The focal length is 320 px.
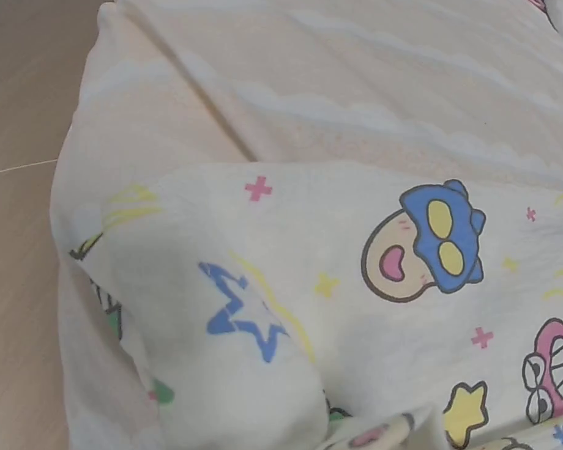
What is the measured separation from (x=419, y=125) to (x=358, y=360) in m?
0.120

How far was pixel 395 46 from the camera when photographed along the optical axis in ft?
0.584

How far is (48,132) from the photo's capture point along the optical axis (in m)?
0.594

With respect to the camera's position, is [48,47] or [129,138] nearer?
[129,138]

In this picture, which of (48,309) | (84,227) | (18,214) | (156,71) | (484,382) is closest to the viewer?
(484,382)

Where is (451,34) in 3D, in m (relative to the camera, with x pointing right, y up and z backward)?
(0.125, 0.150, -0.207)

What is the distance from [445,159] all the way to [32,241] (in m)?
0.639

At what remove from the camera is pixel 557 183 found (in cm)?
16.2

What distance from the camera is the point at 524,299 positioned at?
10.0 centimetres

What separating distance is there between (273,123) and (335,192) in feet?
0.145

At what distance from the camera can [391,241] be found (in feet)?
0.327

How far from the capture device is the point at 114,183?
110 mm

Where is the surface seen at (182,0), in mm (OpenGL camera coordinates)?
(-57, 129, -161)

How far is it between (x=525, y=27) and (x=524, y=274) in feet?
1.141

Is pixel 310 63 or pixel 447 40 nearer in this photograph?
pixel 310 63

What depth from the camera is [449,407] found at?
0.081 meters

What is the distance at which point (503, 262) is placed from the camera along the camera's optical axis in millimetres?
107

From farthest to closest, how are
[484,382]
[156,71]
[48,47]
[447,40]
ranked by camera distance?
[48,47] → [447,40] → [156,71] → [484,382]

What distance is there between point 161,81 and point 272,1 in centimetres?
9.4

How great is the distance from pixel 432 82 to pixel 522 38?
0.208m

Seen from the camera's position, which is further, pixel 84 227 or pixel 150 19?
pixel 150 19

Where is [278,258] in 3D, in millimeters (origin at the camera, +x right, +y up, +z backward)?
(-1, -10, -93)

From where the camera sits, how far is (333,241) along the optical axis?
97mm
